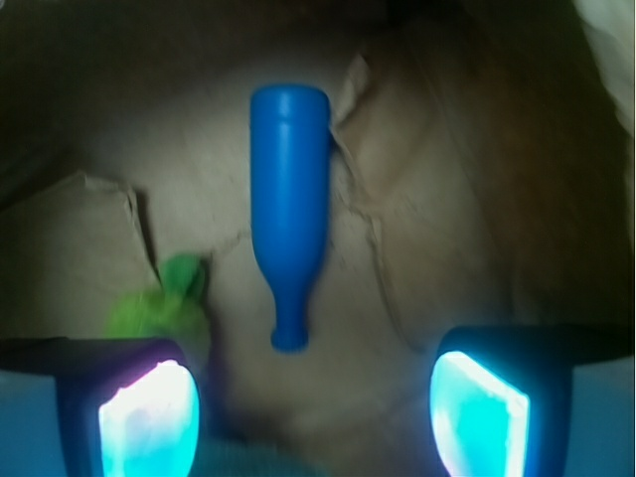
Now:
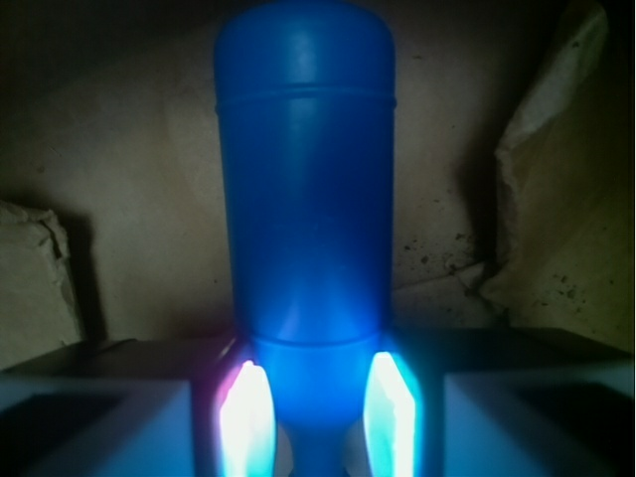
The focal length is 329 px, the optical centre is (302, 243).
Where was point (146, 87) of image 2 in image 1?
[172, 121]
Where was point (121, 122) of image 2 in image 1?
[161, 140]
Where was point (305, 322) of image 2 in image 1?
[253, 218]
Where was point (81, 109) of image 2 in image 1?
[140, 135]
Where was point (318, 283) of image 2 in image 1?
[257, 198]
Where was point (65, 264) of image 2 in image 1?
[136, 212]
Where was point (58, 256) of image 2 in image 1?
[132, 208]
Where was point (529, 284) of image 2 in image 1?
[382, 203]
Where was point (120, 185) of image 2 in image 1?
[162, 171]
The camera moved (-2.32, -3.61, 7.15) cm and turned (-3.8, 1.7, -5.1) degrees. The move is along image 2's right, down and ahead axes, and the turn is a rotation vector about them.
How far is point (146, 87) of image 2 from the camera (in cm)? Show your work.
Same point in image 1: (172, 121)
Lens distortion: small
With the camera's turn undone = (172, 121) rotated by (3.8, -1.7, 5.1) degrees = (170, 82)
Parallax in x = 170 − 146 = 24 px
Pixels from centre = 170 − 302 = -132 px
Depth = (focal length × move right − pixels from centre × move ahead) / parallax = (329 × (-2.32) − (-132) × 7.15) / 24 = (-763.28 − (-943.8)) / 24 = 180.52 / 24 = 7.5 cm
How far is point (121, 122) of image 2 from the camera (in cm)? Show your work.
Same point in image 1: (161, 140)
Lens distortion: small
With the camera's turn undone = (161, 140) rotated by (3.8, -1.7, 5.1) degrees = (157, 101)
Parallax in x = 157 − 121 = 36 px
Pixels from centre = 157 − 302 = -145 px
Depth = (focal length × move right − pixels from centre × move ahead) / parallax = (329 × (-2.32) − (-145) × 7.15) / 36 = (-763.28 − (-1036.75)) / 36 = 273.47 / 36 = 7.6 cm
